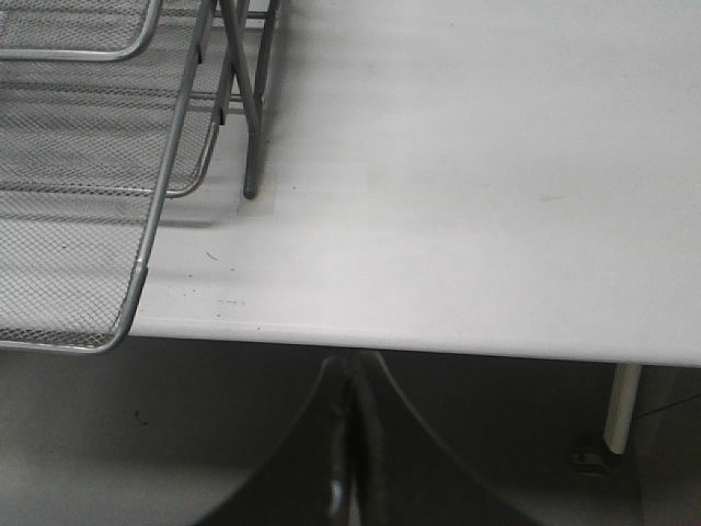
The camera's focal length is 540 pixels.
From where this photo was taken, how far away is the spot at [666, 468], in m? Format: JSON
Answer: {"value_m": 0.832}
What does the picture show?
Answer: A grey metal mesh rack stands at the left of a white tabletop, with a dark, blurry gripper at the bottom of the view and a grey floor below.
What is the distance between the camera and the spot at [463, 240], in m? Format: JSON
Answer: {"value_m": 0.420}
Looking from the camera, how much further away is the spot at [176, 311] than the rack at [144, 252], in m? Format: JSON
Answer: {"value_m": 0.112}
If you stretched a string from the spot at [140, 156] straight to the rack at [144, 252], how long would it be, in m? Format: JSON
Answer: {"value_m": 0.191}
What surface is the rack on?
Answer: A white tabletop
